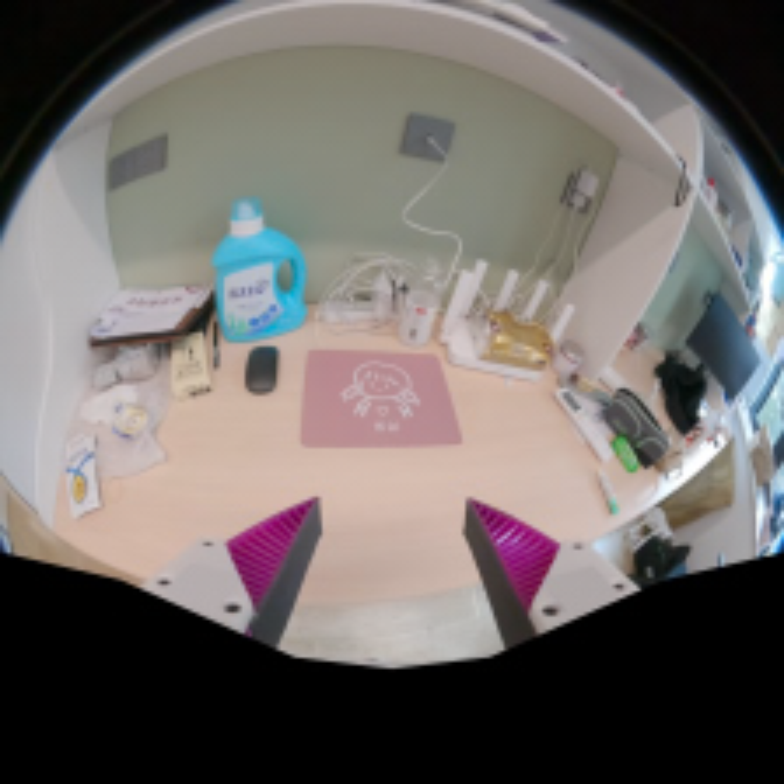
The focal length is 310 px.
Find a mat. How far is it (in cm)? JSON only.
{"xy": [379, 397], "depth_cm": 52.8}
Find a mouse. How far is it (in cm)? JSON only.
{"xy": [260, 369], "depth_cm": 48.7}
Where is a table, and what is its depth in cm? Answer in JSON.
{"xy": [211, 491], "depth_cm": 36.1}
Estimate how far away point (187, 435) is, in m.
0.405
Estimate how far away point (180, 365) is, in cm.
45.0
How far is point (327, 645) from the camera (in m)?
0.786
